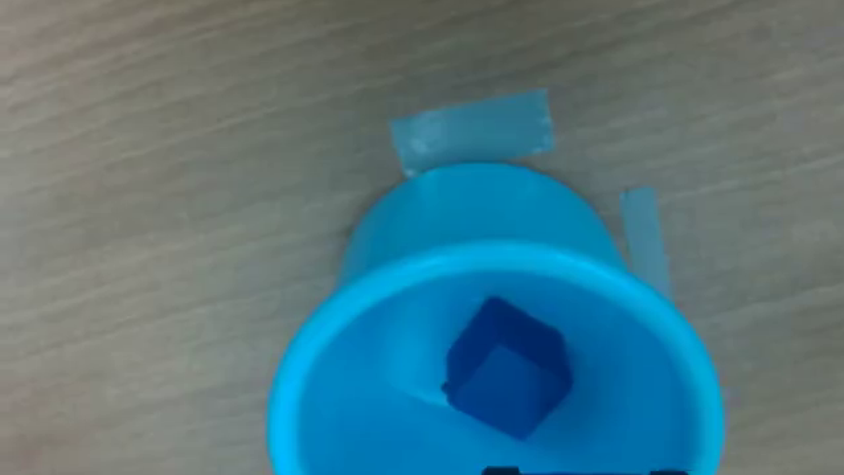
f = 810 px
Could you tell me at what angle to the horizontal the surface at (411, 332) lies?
about 7 deg
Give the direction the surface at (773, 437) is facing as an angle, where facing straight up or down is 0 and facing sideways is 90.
about 0 deg
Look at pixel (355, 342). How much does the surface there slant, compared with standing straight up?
about 16 deg
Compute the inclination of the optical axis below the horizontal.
about 64 deg
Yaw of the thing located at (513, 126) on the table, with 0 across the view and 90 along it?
about 11 deg
